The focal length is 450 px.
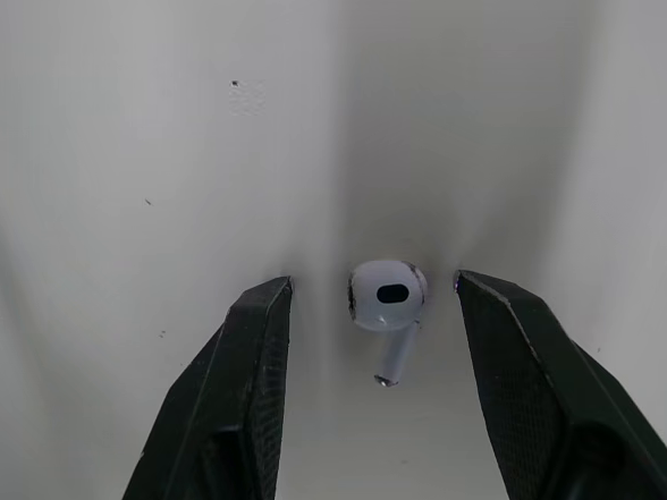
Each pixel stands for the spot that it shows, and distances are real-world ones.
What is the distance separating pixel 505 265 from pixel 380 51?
56mm

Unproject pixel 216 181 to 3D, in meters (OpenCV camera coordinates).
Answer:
(-0.025, -0.014, 0.094)

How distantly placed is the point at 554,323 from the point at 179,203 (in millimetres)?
77

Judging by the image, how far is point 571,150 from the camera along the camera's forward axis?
0.305ft

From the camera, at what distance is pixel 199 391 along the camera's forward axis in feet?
0.215

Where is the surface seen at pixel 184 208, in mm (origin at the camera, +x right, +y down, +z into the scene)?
(-33, -9, 96)

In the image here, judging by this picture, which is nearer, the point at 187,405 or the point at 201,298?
the point at 187,405

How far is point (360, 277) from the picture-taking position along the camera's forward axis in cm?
10.3

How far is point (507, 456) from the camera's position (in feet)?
0.252

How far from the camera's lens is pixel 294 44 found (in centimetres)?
8.4

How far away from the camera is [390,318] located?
0.342ft

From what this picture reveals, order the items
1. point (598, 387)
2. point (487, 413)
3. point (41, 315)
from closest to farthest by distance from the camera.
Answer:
point (598, 387) → point (487, 413) → point (41, 315)

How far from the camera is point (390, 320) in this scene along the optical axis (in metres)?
0.104

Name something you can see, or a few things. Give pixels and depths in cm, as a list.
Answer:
- loose earbud (386, 294): 10.3 cm

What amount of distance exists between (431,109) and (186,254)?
0.204 feet

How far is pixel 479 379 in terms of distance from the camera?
0.306ft

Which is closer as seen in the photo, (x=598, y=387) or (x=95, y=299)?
(x=598, y=387)
